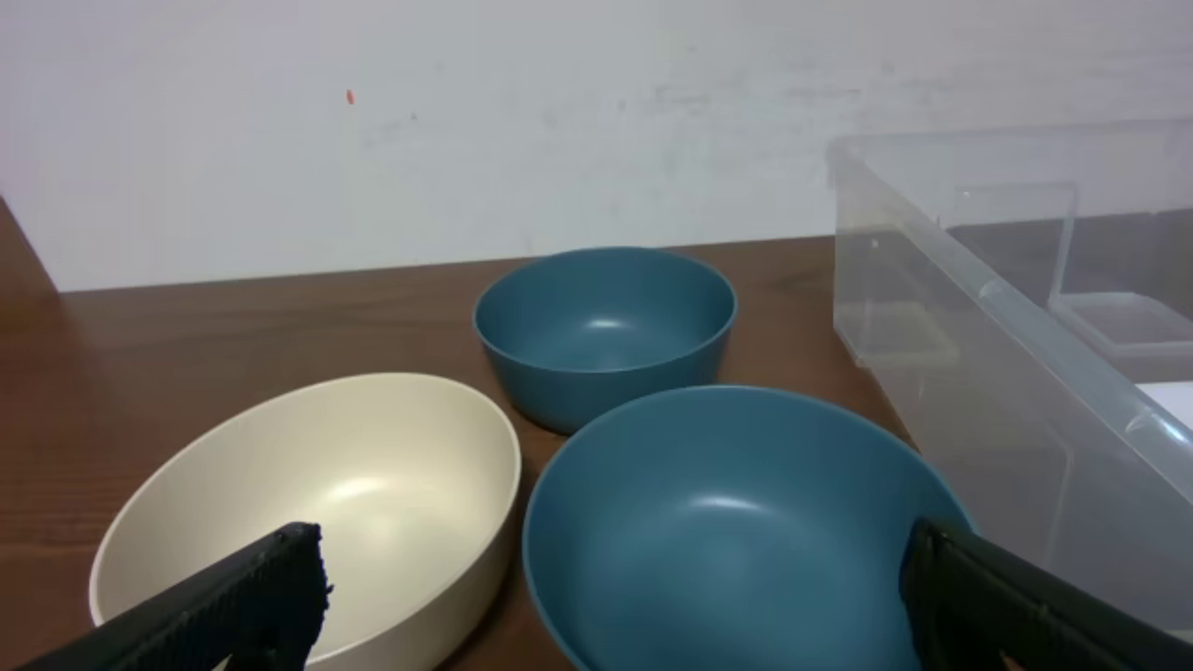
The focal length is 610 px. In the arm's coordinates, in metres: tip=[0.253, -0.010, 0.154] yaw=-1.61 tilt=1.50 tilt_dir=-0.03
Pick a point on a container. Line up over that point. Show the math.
Container: at (1013, 301)
Going straight down, the gripper lands: below the image
Gap right in the image ≈ 0.150 m
Gap up in the image ≈ 0.132 m
Image right, in the arm's axes = (cos(yaw), sin(yaw)) = (cos(-1.61), sin(-1.61)) = (-0.039, -0.999)
Image up, in the arm's axes = (-sin(yaw), cos(yaw)) = (0.999, -0.039)
Move = gap right × image right + gap up × image up = 0.150 × (-0.039, -0.999) + 0.132 × (0.999, -0.039) = (0.126, -0.155) m
Goal = tip + move = (0.253, -0.010) + (0.126, -0.155) = (0.379, -0.165) m
Length of the move = √(0.126² + (-0.155)²) = 0.200 m
Lined up already (within 0.02 m)? 0.200 ≥ 0.02, so no
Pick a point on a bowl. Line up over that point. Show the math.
Bowl: at (375, 455)
Going straight down, the gripper lands: below the image
Gap right in the image ≈ -0.132 m
Gap up in the image ≈ 0.189 m
Image right, in the arm's axes = (cos(yaw), sin(yaw)) = (cos(-1.61), sin(-1.61)) = (-0.039, -0.999)
Image up, in the arm's axes = (-sin(yaw), cos(yaw)) = (0.999, -0.039)
Move = gap right × image right + gap up × image up = -0.132 × (-0.039, -0.999) + 0.189 × (0.999, -0.039) = (0.194, 0.124) m
Goal = tip + move = (0.253, -0.010) + (0.194, 0.124) = (0.447, 0.114) m
Length of the move = √(0.194² + 0.124²) = 0.230 m
Lined up already (within 0.02 m)? 0.230 ≥ 0.02, so no
